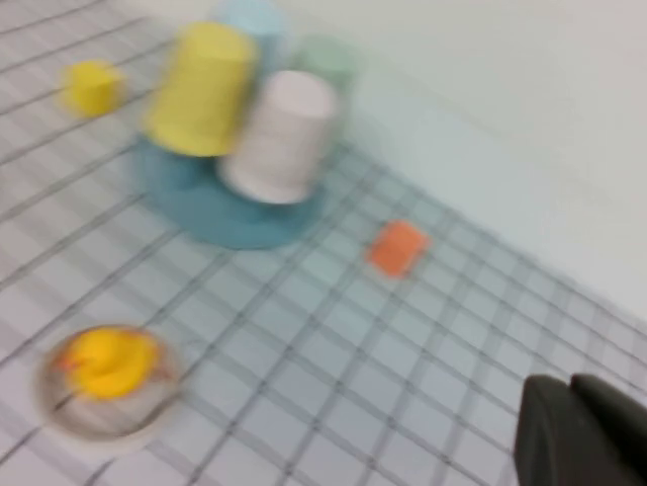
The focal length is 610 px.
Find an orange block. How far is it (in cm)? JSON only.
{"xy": [400, 243], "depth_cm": 53.6}
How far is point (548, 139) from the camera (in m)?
0.573
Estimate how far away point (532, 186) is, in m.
0.606
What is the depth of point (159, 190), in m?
0.512
